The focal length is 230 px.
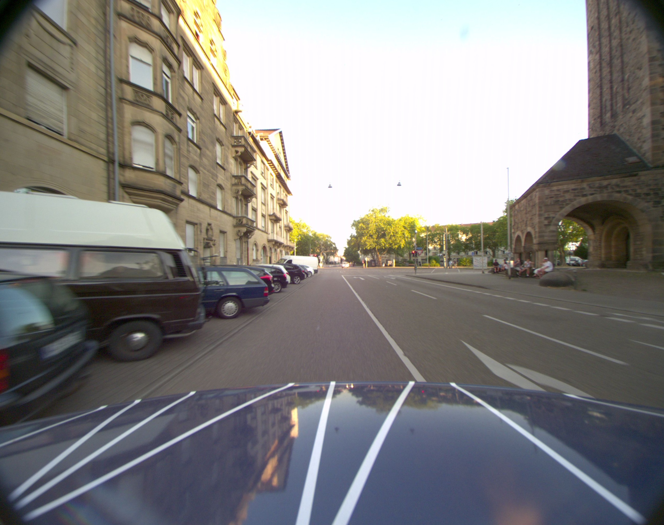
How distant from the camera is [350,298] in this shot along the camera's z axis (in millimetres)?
10909

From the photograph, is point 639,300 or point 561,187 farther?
point 561,187

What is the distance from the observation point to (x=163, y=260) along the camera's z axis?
12.4 ft

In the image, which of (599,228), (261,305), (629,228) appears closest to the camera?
(261,305)

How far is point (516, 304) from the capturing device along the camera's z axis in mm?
8551

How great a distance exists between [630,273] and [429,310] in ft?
55.2

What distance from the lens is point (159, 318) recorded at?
364 cm

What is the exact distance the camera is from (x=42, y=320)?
2.18 meters

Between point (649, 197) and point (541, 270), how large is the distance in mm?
7232

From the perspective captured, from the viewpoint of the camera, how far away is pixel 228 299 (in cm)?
633

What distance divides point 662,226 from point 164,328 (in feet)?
83.0

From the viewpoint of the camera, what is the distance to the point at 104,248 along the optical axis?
137 inches

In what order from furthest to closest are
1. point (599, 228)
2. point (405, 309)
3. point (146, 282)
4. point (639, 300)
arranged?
point (599, 228) → point (639, 300) → point (405, 309) → point (146, 282)

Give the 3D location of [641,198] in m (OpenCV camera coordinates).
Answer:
(19.32, -4.17, 14.60)

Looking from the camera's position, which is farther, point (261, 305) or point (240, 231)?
point (240, 231)

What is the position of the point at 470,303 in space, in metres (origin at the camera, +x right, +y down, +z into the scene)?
(5.21, 1.47, 8.84)

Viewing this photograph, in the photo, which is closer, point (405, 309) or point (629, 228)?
point (405, 309)

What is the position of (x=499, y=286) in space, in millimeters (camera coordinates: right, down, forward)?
(9569, 1250, 13406)

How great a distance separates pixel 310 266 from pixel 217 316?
2094cm

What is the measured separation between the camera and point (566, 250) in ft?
189

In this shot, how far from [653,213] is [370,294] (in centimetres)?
1865

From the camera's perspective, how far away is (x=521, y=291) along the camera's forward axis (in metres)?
11.9

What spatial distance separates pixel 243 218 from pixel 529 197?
23.9m
